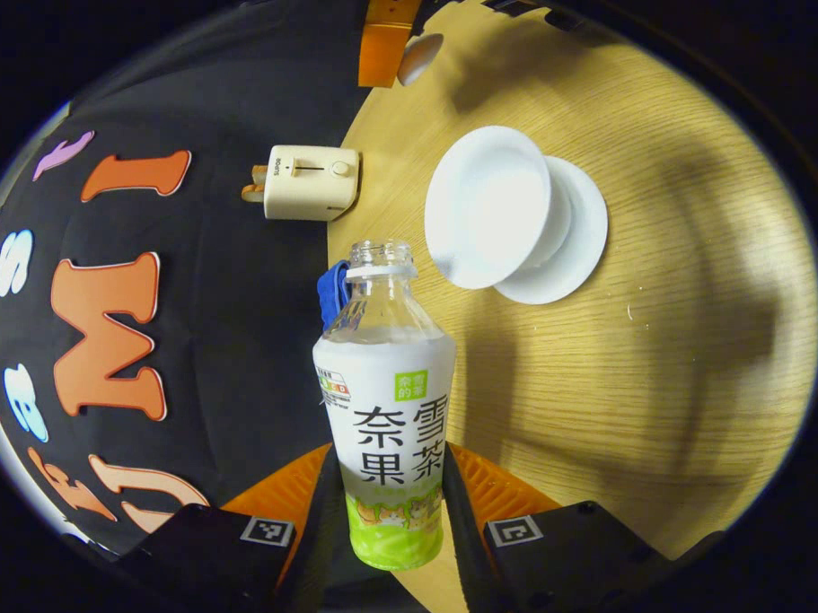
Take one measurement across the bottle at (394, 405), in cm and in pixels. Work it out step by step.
Real span: about 4.9 cm
Opposite edges: (326, 405), (448, 405)
Apparent span = 448 - 326 = 122 px
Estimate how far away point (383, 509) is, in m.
0.11
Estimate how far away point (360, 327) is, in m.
0.11
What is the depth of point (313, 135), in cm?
53.7
